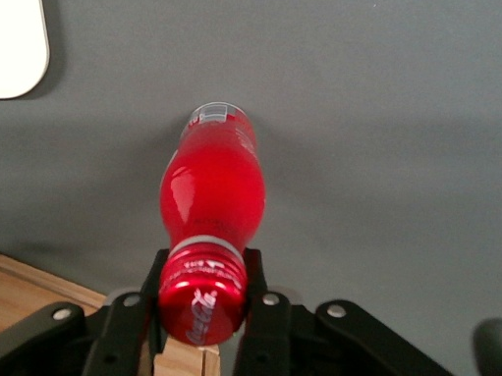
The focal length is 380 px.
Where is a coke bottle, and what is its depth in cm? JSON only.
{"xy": [211, 199], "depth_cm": 15.8}
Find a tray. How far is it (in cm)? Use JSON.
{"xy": [18, 52], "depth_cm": 25.9}
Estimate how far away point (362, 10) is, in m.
0.262
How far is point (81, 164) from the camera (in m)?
0.284
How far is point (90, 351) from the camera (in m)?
0.083
